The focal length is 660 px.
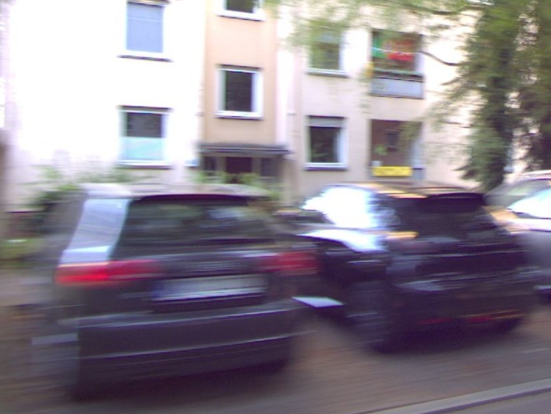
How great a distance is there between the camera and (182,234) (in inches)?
184

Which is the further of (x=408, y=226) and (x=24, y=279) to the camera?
(x=24, y=279)

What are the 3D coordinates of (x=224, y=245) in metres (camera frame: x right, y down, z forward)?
(-0.33, 0.25, 4.73)

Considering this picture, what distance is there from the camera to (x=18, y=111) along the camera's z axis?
17767mm

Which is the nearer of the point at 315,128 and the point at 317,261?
the point at 317,261

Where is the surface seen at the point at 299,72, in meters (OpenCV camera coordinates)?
(0.73, -3.86, 20.00)

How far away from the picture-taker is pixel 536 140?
16.7m

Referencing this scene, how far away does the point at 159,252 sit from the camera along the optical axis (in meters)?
4.44

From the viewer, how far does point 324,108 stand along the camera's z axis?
20313 mm

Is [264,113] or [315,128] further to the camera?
[315,128]

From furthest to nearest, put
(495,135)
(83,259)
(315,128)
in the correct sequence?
(315,128) → (495,135) → (83,259)

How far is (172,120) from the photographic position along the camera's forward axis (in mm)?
18910

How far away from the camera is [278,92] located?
19.9 m

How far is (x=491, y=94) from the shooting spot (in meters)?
14.3

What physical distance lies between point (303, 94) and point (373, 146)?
2.79 meters

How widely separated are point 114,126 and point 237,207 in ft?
46.6

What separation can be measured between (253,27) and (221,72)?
2.98 metres

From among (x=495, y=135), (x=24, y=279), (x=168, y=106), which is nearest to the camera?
(x=24, y=279)

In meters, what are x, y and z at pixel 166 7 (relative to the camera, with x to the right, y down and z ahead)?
(-2.89, -5.21, 18.82)

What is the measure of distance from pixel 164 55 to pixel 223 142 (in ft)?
8.86

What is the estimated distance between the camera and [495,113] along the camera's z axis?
1428cm

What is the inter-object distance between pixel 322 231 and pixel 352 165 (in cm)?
1608

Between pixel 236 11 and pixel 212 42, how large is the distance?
1.21 m
